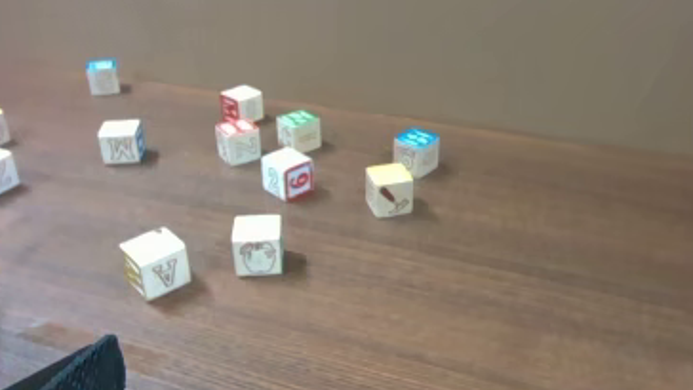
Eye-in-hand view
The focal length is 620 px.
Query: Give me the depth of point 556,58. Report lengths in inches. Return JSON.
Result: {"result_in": 22.4}
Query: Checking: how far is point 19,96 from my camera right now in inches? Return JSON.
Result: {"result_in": 28.4}
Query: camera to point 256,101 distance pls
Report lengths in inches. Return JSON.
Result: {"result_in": 25.1}
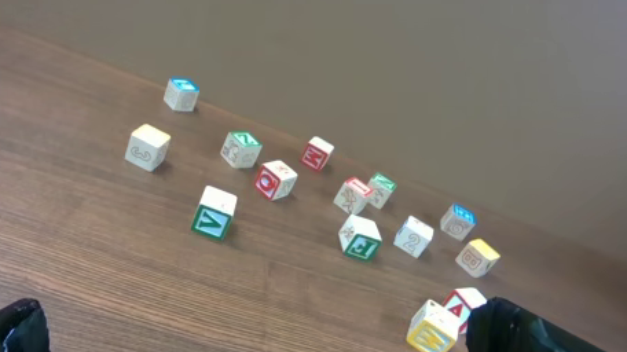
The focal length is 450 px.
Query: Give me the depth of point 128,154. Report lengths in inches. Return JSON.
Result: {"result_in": 16.3}
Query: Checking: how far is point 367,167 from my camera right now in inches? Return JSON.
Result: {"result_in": 26.2}
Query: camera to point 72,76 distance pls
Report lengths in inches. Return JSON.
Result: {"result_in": 19.9}
